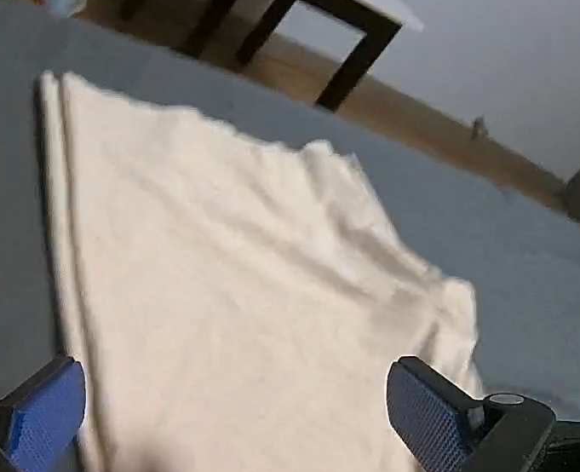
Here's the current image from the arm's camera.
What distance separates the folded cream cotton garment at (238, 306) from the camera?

0.247 m

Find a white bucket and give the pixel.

I can't spot any white bucket.

